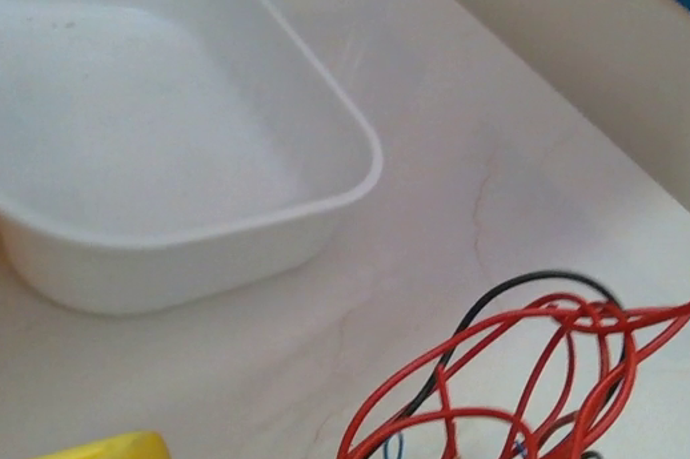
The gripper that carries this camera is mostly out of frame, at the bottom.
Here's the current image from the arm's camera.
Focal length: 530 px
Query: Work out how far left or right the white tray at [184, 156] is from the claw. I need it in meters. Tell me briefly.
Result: Close to 0.133 m left.
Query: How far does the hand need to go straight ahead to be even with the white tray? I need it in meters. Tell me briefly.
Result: About 0.210 m.
